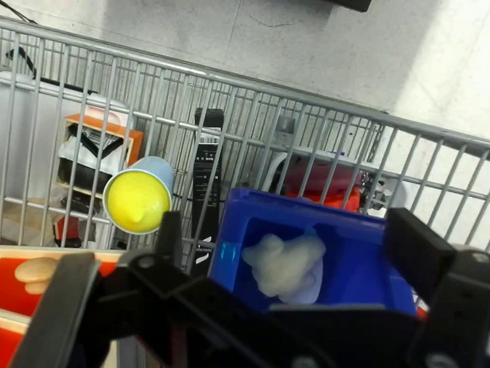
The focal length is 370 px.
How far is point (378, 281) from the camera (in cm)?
28.0
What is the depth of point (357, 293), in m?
0.30
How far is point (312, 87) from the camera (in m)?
1.01
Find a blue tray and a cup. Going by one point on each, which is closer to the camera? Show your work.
Blue tray: at (361, 280), depth ≈ 29.9 cm
Cup: at (137, 197), depth ≈ 25.2 cm
Compare the depths: 25.2 < 29.9
Closer to the camera: cup
